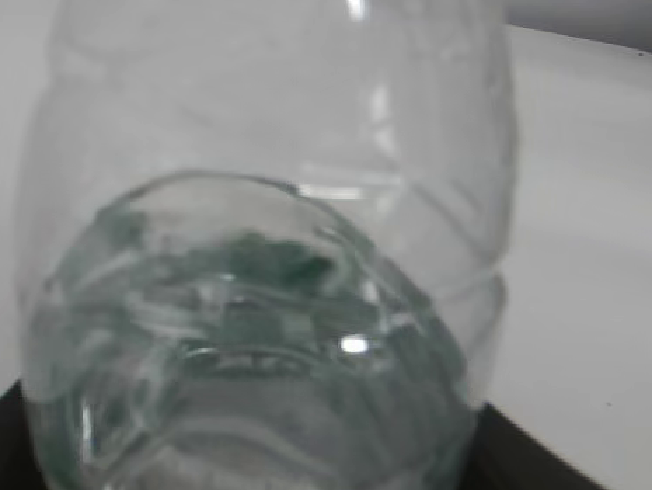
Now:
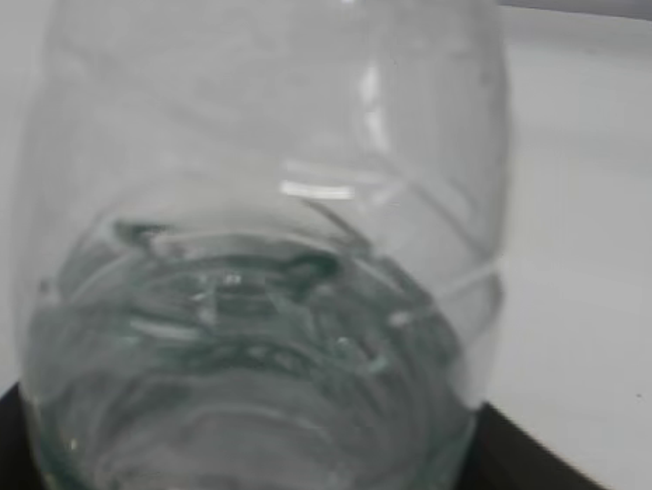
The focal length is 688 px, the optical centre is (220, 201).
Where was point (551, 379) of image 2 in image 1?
[526, 392]
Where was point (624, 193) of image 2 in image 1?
[605, 215]
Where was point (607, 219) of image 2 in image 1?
[587, 240]
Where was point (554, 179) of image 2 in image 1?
[538, 197]
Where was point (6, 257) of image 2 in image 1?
out of view
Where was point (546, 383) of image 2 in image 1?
[521, 396]
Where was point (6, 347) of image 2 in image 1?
out of view
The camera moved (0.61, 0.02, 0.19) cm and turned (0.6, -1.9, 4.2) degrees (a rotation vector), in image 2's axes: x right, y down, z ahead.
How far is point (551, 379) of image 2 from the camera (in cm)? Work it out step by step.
In image 1: (526, 392)
Lens distortion: small
Corrected for the turn = (526, 392) rotated by (-0.6, 1.9, -4.2) degrees = (568, 379)
Disparity in x = 568 - 551 = 17 px
Pixels from centre = 568 - 220 = 348 px
Depth = (focal length * move right - pixels from centre * move ahead) / disparity = (688 * 0.61 - 348 * 0.19) / 17 = (419.68 - 66.12) / 17 = 353.56 / 17 = 20.8 cm
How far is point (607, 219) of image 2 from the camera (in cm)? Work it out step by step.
In image 1: (587, 240)
Lens distortion: small
Corrected for the turn = (587, 240) rotated by (-0.6, 1.9, -4.2) degrees = (619, 220)
Disparity in x = 619 - 607 = 12 px
Pixels from centre = 619 - 220 = 399 px
Depth = (focal length * move right - pixels from centre * move ahead) / disparity = (688 * 0.61 - 399 * 0.19) / 12 = (419.68 - 75.81) / 12 = 343.87 / 12 = 28.7 cm
